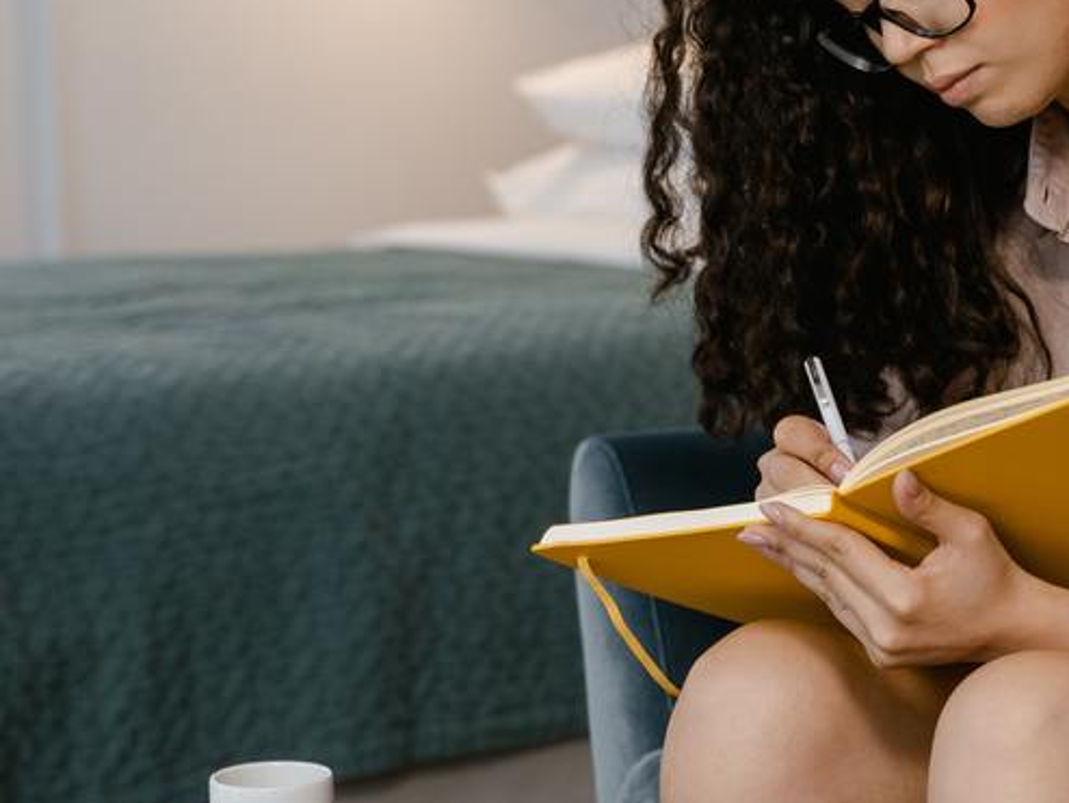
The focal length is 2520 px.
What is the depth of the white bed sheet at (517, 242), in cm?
333.8
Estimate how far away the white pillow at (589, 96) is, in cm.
360.1
